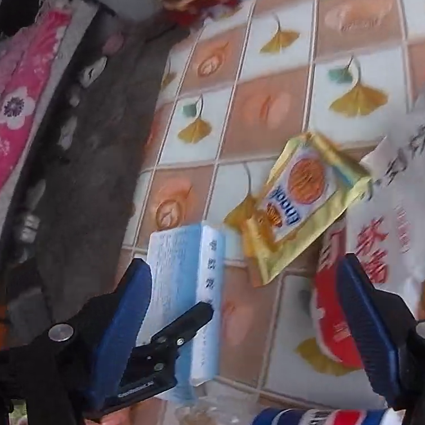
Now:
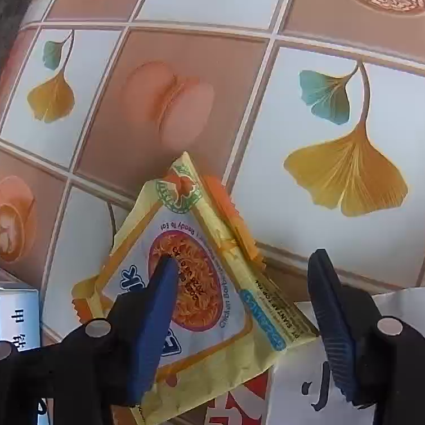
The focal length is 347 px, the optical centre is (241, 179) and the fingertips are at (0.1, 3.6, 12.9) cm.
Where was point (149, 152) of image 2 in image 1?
[262, 132]
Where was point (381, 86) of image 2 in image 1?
[364, 62]
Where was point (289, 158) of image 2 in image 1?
[331, 106]
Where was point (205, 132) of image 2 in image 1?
[289, 113]
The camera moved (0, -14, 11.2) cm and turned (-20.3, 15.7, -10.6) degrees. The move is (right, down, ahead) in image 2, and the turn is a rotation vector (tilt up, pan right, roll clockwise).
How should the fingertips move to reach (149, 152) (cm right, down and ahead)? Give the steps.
Same point in image 1: (262, 132)
Lens distortion: small
Corrected for the turn = (262, 132) rotated by (20.3, -15.7, 10.6) degrees = (184, -12)
Shift in y = -12 − 152 = -164 px
Pixels from centre = -12 − 179 = -191 px
Depth = (focal length × move down − pixels from centre × move ahead) / shift = (347 × (-14) − (-191) × 11.2) / (-164) = (-4858 − (-2139.2)) / (-164) = -2718.8 / (-164) = 16.6 cm
Right of the camera = (x − centre x) × depth / focal length = (149 − 241) × 16.6 / 347 = -4.4 cm
Down from the camera = (y − centre y) × depth / focal length = (152 − 179) × 16.6 / 347 = -1.3 cm
From the fingertips = (right, down, depth) − fingertips = (-4.4, -1.3, 16.6) − (0.1, 3.6, 12.9) = (-4.5, -4.9, 3.7) cm
Between the fingers? no
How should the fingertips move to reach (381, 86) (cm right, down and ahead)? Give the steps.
Same point in image 1: (364, 62)
Lens distortion: significant, but it mostly cancels in the depth
Corrected for the turn = (364, 62) rotated by (20.3, -15.7, 10.6) degrees = (310, -64)
Shift in y = -64 − 86 = -150 px
Pixels from centre = -64 − 179 = -243 px
Depth = (focal length × move down − pixels from centre × move ahead) / shift = (347 × (-14) − (-243) × 11.2) / (-150) = (-4858 − (-2721.6)) / (-150) = -2136.4 / (-150) = 14.2 cm
Right of the camera ≈ 6.3 cm
Down from the camera ≈ -4.2 cm
From the fingertips = (right, down, depth) − fingertips = (6.3, -4.2, 14.2) − (0.1, 3.6, 12.9) = (6.2, -7.8, 1.3) cm
Between the fingers? no
